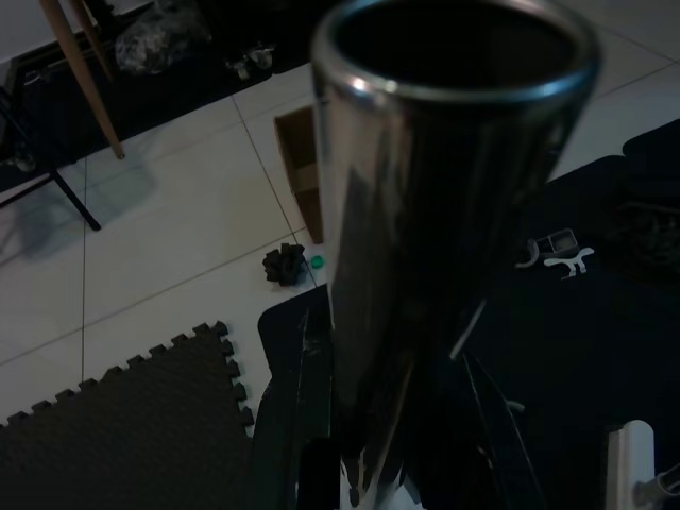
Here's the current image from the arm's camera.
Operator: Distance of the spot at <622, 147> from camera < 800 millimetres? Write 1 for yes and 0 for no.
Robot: 0
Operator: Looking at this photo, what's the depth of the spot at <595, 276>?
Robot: The depth is 832 millimetres.
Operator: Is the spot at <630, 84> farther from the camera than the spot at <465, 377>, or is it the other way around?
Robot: The spot at <630, 84> is further away.
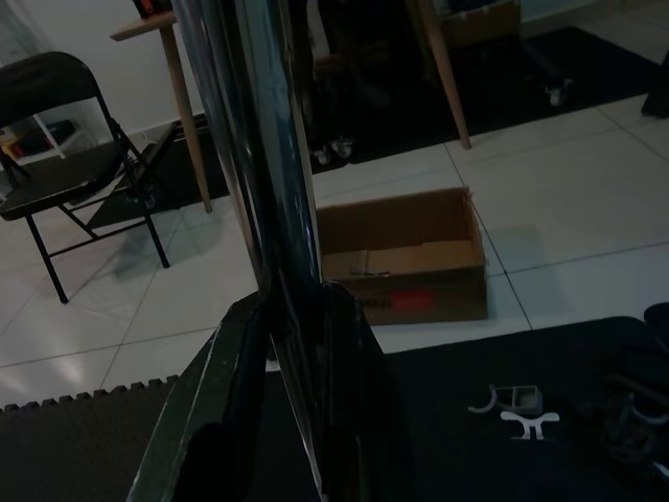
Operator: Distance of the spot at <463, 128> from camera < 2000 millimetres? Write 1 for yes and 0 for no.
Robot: 1
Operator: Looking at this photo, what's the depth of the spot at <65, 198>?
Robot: The depth is 1319 millimetres.
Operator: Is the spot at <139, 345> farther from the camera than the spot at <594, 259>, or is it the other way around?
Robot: The spot at <139, 345> is further away.
